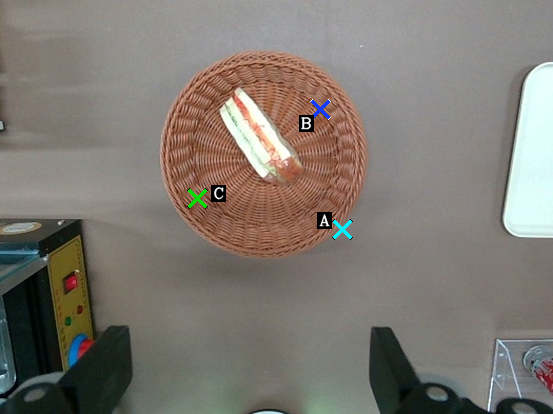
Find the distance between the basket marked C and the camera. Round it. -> 25 inches.
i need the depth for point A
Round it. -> 26 inches.
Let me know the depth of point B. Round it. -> 23 inches.
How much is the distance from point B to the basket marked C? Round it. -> 9 inches.
